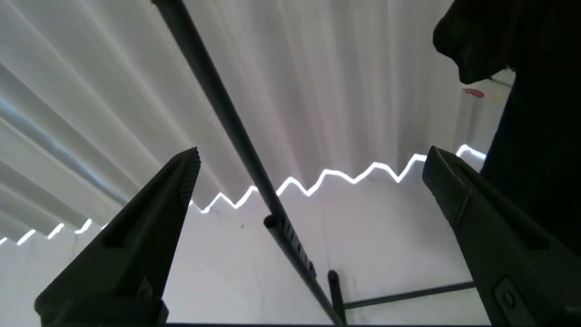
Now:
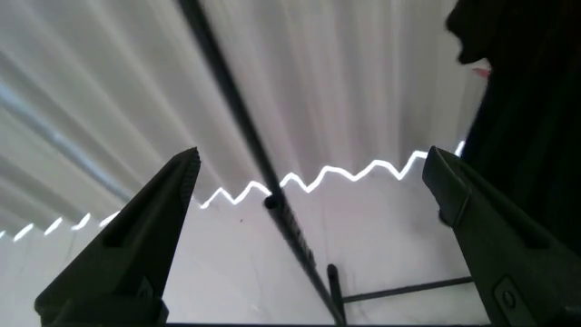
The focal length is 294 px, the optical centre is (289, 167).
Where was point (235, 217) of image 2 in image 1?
[236, 222]
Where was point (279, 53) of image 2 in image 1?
[277, 59]
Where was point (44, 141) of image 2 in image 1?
[43, 148]
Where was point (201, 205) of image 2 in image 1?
[202, 210]
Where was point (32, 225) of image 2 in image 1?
[34, 230]
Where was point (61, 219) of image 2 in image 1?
[63, 224]
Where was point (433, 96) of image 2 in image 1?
[433, 100]
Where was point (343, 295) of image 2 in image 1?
[344, 301]
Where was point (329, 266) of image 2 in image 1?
[330, 272]
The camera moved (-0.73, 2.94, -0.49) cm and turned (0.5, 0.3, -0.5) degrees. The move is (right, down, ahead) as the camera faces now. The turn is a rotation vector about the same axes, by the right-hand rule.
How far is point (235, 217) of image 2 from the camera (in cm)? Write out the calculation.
Same point in image 1: (236, 222)
Lens distortion: small
Corrected for the turn = (236, 222) rotated by (-0.5, -0.3, 0.5) degrees = (234, 224)
Shift in y = 224 - 217 = 7 px, too small to triangulate
Estimated depth ~ 131.4 cm
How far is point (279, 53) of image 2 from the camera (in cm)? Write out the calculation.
Same point in image 1: (277, 59)
Lens distortion: small
Corrected for the turn = (277, 59) rotated by (-0.5, -0.3, 0.5) degrees = (276, 62)
Shift in y = 62 - 53 = 9 px, too small to triangulate
Estimated depth ~ 89.8 cm
